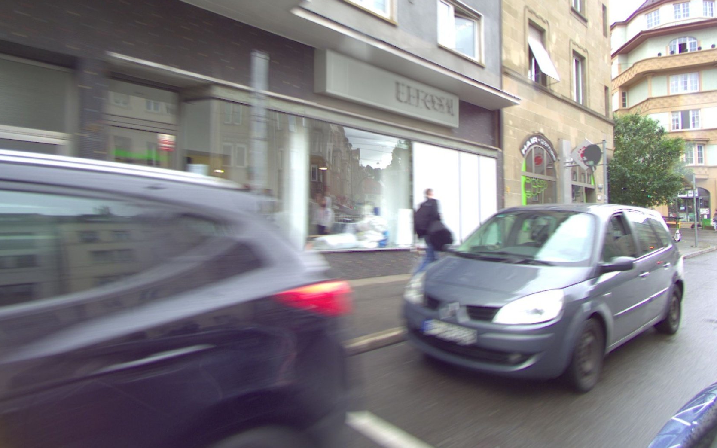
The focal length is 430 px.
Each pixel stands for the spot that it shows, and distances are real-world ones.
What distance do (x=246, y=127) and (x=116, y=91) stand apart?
9.05 feet

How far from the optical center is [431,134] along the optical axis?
32.9ft

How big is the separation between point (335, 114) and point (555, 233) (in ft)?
14.0

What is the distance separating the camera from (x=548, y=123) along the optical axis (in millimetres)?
14369

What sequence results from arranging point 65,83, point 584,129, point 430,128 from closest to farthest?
point 65,83 < point 430,128 < point 584,129

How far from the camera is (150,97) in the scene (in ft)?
24.0

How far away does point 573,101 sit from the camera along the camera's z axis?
15.7 metres

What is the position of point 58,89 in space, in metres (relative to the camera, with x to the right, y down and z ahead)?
(-4.12, -1.78, 5.65)

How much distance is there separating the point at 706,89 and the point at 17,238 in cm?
4923

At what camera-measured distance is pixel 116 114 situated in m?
5.99

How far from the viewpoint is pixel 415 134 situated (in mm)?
9644

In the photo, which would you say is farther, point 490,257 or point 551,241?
point 551,241

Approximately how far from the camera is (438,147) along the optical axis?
33.6 feet

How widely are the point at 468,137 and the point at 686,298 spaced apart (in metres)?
5.82

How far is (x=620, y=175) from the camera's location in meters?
22.4

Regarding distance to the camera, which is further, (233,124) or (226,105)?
(233,124)

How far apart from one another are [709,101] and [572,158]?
3327 cm

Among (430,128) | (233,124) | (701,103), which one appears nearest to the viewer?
(233,124)

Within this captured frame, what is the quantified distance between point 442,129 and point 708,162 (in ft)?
126

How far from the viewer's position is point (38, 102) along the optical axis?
5.52 meters

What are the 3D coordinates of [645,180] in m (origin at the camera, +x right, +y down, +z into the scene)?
(16.69, -2.48, 25.38)

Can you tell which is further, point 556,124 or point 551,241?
point 556,124

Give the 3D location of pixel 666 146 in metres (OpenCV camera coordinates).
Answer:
(15.48, -3.78, 21.91)
